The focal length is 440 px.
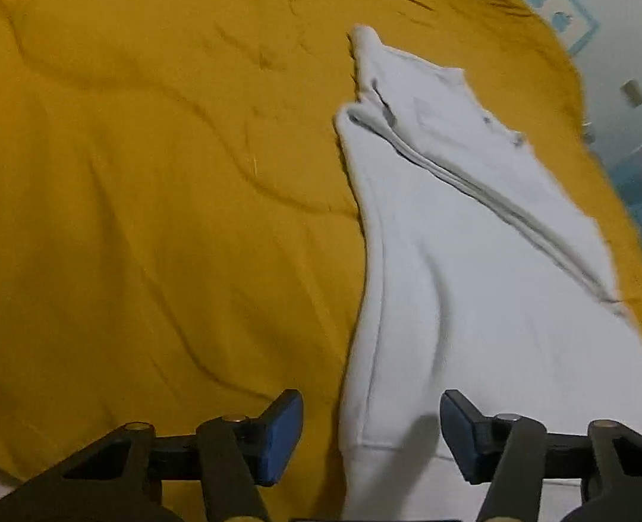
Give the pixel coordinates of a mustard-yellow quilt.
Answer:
[123,206]

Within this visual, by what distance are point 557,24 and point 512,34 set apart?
1.636ft

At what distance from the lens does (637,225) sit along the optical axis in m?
1.95

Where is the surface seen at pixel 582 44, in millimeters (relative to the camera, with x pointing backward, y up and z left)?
(-1773, 1120, -1269)

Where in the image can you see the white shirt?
[491,266]

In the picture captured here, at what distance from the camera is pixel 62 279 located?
0.385 feet

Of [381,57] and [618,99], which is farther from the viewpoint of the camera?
[618,99]

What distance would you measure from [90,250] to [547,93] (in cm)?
172.8

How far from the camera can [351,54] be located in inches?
15.84

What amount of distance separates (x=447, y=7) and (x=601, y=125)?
4.498 ft

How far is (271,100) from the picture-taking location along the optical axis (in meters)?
0.25

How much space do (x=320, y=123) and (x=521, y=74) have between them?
1308 mm

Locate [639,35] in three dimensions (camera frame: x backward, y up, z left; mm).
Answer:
(-1643, 1205, -1577)

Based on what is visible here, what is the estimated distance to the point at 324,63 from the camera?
338 mm

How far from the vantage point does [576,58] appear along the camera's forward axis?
183.7 centimetres

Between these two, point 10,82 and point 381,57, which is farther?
point 381,57

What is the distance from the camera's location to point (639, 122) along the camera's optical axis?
1.97 metres

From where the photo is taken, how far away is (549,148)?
31.06 inches

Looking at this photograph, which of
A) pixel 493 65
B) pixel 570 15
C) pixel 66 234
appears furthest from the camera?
pixel 570 15
